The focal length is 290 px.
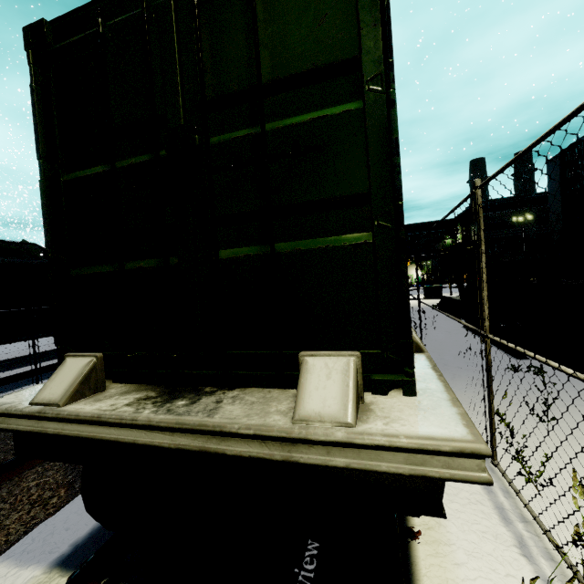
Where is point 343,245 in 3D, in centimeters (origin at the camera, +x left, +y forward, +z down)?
(-28, 161, -26)

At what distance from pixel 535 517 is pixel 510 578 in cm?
75

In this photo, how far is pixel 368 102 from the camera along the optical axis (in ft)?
5.02

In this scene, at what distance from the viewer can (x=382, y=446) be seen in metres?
1.12

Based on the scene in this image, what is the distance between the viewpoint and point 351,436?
1159 millimetres

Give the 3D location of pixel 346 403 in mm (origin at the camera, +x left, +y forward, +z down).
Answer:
(-238, 1278, 489)

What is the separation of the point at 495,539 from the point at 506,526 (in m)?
0.22

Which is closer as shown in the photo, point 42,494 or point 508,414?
point 42,494

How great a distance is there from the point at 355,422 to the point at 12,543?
11.9 ft

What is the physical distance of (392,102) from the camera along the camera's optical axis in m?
1.45

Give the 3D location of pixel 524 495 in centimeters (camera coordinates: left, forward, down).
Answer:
(-225, 282, 197)

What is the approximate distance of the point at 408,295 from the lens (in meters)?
1.47

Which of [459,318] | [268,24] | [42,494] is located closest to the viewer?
[268,24]

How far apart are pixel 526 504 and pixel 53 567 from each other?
3896mm

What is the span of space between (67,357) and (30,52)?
226 cm

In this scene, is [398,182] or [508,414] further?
[508,414]

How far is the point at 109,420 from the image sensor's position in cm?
151

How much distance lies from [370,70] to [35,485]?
5.11m

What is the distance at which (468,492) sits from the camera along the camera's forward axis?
2740mm

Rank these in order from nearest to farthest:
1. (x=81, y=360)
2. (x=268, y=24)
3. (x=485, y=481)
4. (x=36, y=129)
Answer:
(x=485, y=481), (x=268, y=24), (x=81, y=360), (x=36, y=129)

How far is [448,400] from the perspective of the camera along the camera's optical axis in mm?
1410

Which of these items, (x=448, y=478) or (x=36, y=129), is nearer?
(x=448, y=478)

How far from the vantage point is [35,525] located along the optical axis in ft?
9.43
